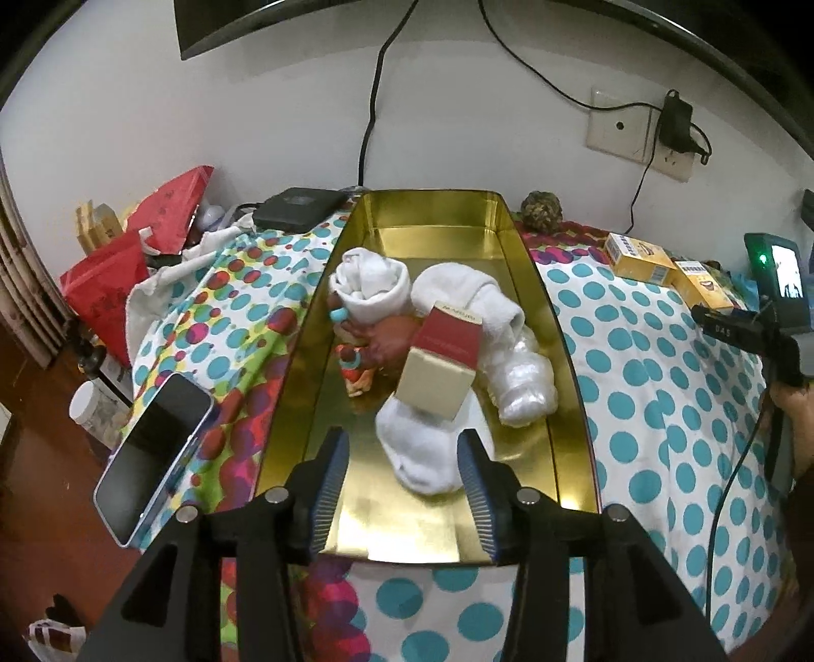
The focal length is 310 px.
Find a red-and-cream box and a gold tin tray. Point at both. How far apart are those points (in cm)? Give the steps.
Red-and-cream box: at (436, 380), depth: about 12.4 cm
Gold tin tray: at (422, 228), depth: about 33.9 cm
Offset in the image plane: about 15.2 cm
Depth offset = 33.9 - 12.4 = 21.5 cm
Distance = sqrt(offset in the image plane^2 + depth offset^2) = sqrt(15.2^2 + 21.5^2) = 26.3 cm
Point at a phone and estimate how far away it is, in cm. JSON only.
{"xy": [151, 458], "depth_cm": 16.8}
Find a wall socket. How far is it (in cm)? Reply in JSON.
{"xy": [626, 134], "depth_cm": 24.1}
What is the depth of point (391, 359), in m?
0.18
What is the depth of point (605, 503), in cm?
14.6
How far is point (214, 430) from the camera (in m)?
0.18
